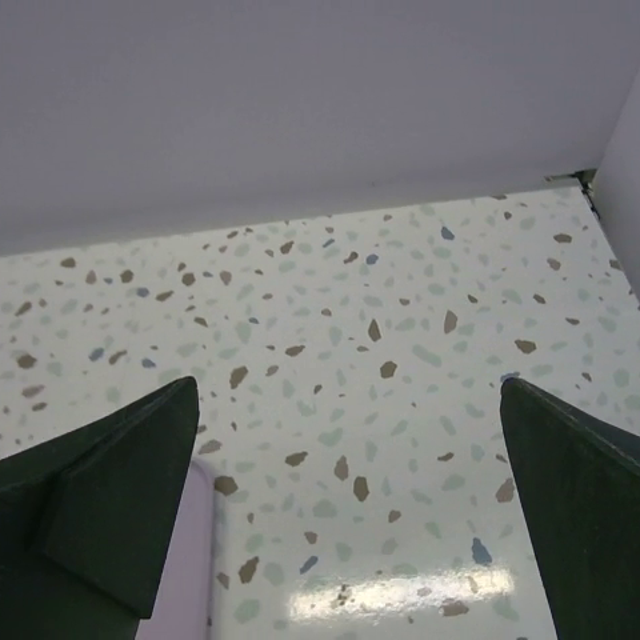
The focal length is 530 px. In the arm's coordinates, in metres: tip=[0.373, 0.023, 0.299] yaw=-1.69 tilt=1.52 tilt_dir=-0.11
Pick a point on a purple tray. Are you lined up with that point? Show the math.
Purple tray: at (180, 612)
Going straight down, the gripper lands at: (378, 589)
Error right in the picture ≈ -0.145 m
Error up in the picture ≈ -0.015 m
Picture right, in the arm's axes = (cos(yaw), sin(yaw)) = (cos(-1.69), sin(-1.69)) = (-0.119, -0.993)
Picture up, in the arm's axes = (-sin(yaw), cos(yaw)) = (0.993, -0.119)
Move = error right · picture right + error up · picture up = -0.145 · (-0.119, -0.993) + (-0.015) · (0.993, -0.119) = (0.002, 0.146) m
Goal = tip + move = (0.373, 0.023) + (0.002, 0.146) = (0.375, 0.169) m
Distance to move = √(0.002² + 0.146²) = 0.146 m
Lined up (within 0.02 m)? 0.146 ≥ 0.02, so no
